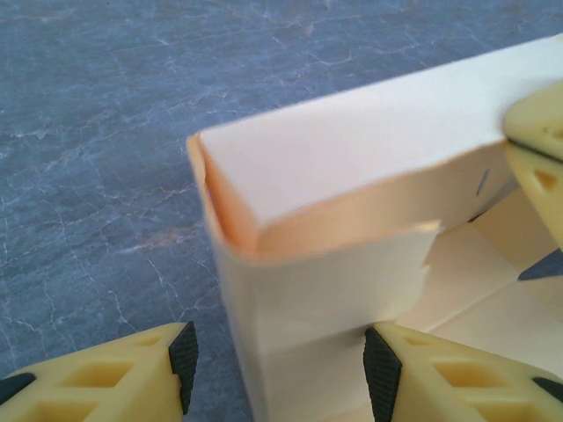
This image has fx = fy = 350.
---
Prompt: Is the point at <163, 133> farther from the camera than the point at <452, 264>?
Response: yes

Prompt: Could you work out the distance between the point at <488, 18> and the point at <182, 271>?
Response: Approximately 42.1 cm.

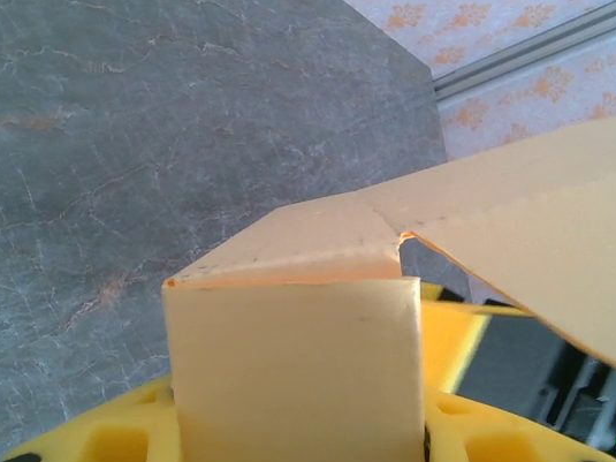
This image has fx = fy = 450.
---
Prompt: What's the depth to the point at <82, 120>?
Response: 26.5 cm, roughly.

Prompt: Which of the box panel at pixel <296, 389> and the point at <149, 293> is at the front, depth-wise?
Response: The box panel at pixel <296, 389> is nearer.

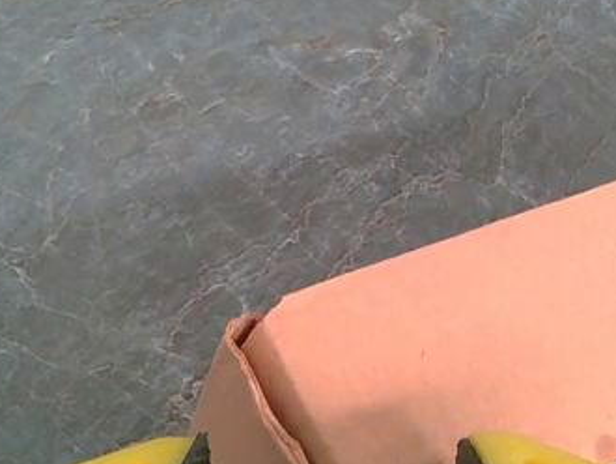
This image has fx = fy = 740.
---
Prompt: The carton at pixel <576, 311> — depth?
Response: About 11.8 cm.

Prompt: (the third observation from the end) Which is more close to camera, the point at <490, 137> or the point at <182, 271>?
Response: The point at <490, 137> is the nearer one.

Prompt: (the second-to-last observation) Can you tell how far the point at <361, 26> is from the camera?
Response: It's 58.1 cm away.

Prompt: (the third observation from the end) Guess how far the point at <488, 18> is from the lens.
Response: About 37.6 cm.

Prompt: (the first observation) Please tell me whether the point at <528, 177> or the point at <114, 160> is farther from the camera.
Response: The point at <114, 160> is the more distant one.

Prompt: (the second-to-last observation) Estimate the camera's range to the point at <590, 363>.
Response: I'd estimate 17.2 cm.

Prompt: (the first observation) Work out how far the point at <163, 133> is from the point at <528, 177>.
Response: 20.8 cm or so.

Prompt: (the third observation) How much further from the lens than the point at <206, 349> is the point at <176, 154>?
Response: 3.3 cm farther.

